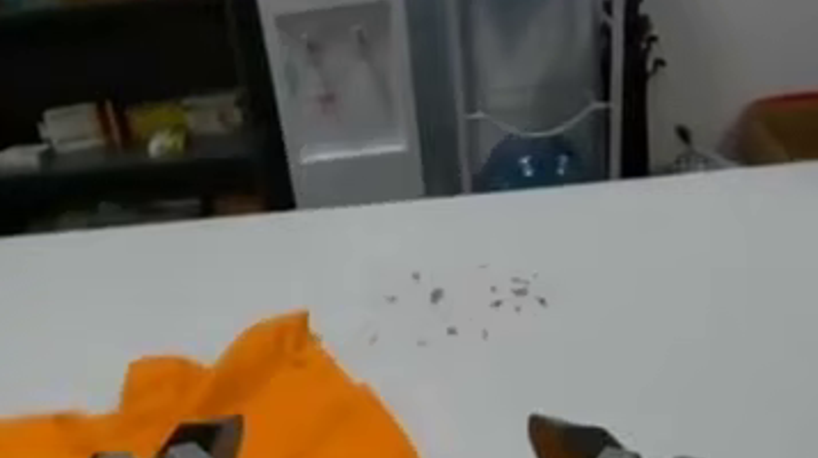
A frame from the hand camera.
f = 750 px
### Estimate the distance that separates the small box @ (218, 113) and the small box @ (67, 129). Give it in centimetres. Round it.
41

